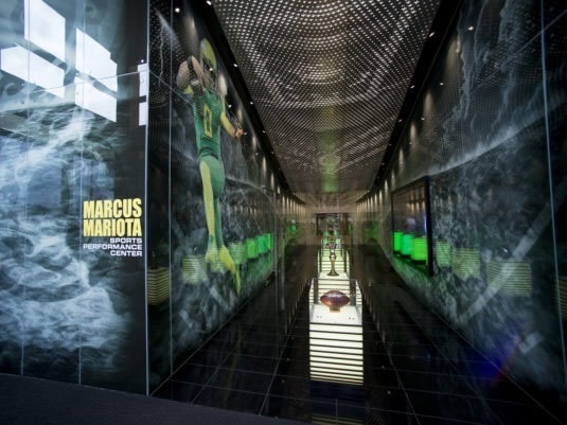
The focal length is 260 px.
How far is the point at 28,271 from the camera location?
2483mm

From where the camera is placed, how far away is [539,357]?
6.89 ft

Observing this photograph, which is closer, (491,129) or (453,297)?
(491,129)

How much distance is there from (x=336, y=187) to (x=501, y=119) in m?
11.5

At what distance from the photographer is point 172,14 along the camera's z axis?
2.67 m

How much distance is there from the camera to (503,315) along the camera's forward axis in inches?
99.0

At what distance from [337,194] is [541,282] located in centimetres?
1481

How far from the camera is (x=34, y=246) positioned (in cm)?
246

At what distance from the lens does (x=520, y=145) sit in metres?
2.25

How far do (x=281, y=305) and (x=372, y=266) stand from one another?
17.1 feet

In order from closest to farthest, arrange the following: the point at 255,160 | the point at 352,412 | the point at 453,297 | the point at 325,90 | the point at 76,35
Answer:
1. the point at 352,412
2. the point at 76,35
3. the point at 453,297
4. the point at 325,90
5. the point at 255,160

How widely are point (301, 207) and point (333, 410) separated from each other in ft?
51.2

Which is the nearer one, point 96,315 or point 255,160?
point 96,315

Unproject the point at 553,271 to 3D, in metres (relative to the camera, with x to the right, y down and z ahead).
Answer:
(1.97, 0.43, 1.96)

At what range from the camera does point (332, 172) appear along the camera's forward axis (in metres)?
10.5

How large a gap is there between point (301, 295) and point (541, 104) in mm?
4551

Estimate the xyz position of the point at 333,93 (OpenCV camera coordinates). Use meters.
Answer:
(0.91, -2.20, 4.82)

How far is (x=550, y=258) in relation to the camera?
78.0 inches

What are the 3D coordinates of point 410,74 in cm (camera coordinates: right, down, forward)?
(214, -234, 446)

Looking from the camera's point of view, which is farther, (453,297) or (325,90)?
(325,90)

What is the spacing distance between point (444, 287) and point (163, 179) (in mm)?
4030

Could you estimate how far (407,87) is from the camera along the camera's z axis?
4.83 m

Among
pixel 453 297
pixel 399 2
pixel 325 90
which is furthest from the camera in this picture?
pixel 325 90
